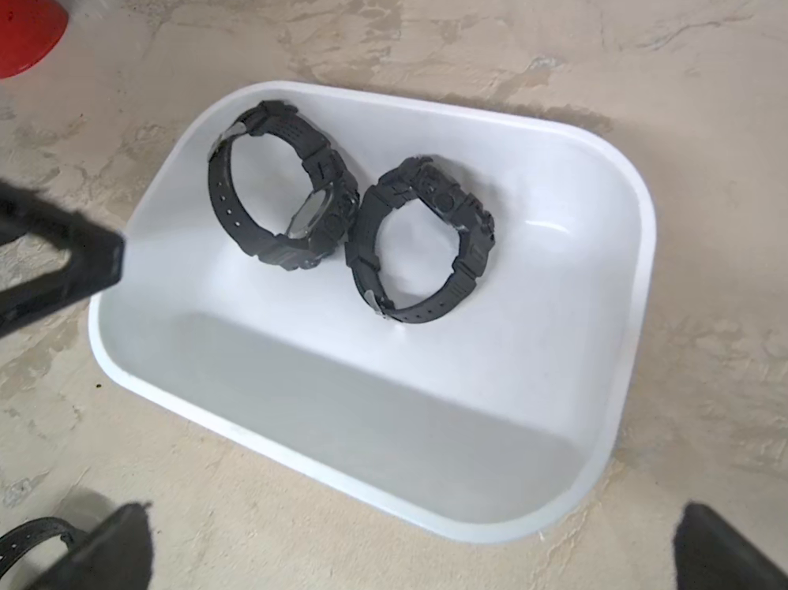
> How deep is the black watch at (294, 250) relative to the fingertips, in the gripper's pointing direction? Tell me briefly.
Estimated 180 mm.
> Which way must you shift to be aligned with the black watch at (294, 250): left or right? Tell me briefly.
left
